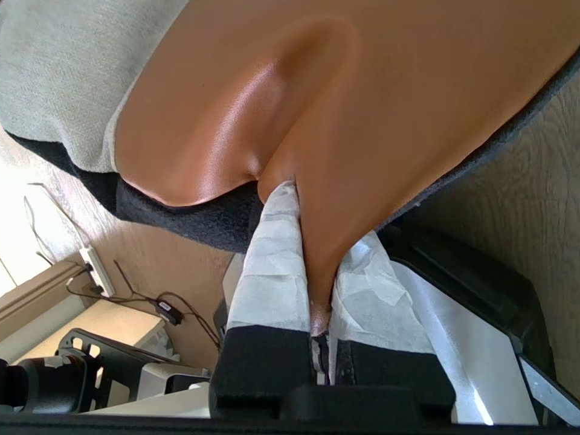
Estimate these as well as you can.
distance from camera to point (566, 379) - 675 mm
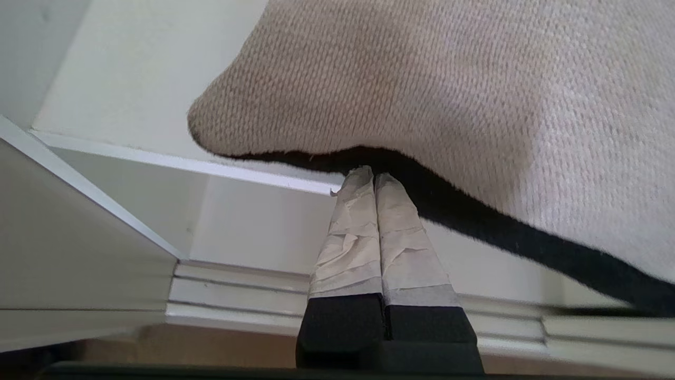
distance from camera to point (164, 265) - 501 mm
